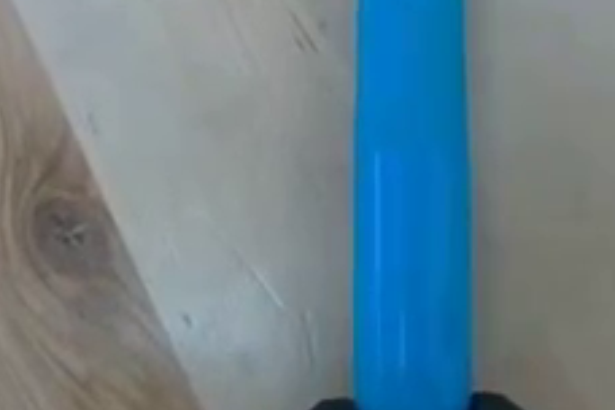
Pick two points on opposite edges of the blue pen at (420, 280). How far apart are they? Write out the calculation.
Actual span: about 1.4 cm
Edges: (351, 280), (472, 280)
Span in the image = 472 - 351 = 121 px
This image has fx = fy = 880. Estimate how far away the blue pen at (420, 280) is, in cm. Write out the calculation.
Distance = focal length * actual span / span in the image = 880 * 1.4 / 121 = 10.2 cm
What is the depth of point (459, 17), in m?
0.10
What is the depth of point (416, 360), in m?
0.10
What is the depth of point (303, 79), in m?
0.12
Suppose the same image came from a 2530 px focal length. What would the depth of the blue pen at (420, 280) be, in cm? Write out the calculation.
Distance = focal length * actual span / span in the image = 2530 * 1.4 / 121 = 29.3 cm
